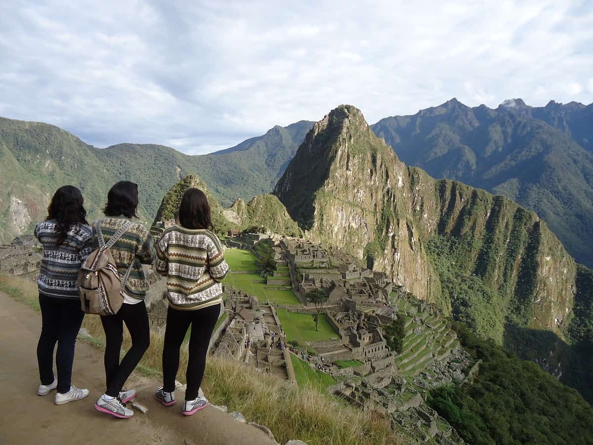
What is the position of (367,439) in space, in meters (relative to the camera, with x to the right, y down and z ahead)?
(0.91, 2.77, 4.12)

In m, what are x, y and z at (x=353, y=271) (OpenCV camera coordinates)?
(7.18, 6.24, 41.12)

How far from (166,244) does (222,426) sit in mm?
2091

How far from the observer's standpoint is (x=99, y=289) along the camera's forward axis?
337 centimetres

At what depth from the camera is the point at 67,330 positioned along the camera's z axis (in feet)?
12.7

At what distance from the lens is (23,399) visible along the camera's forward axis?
381 centimetres

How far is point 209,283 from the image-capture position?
368 centimetres

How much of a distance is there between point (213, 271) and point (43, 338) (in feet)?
7.45

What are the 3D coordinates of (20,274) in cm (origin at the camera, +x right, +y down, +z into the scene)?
(-1435, 271, 1684)

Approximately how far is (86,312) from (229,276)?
98.9 feet

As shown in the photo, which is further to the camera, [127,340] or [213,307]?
[127,340]

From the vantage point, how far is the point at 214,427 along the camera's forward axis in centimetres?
350

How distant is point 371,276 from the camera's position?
44.7 m

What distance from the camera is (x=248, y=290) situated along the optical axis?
29031 millimetres

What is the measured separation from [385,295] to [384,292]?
0.61 m

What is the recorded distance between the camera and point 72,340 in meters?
3.89

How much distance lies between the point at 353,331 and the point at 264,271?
13894 mm

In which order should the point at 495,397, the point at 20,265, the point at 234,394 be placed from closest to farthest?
the point at 234,394 < the point at 20,265 < the point at 495,397

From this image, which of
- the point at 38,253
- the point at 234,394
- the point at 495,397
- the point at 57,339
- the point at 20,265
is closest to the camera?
the point at 57,339

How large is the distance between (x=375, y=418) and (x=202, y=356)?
296 centimetres

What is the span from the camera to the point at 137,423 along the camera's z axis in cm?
351

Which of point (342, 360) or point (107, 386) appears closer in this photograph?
point (107, 386)

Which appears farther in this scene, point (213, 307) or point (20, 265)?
point (20, 265)
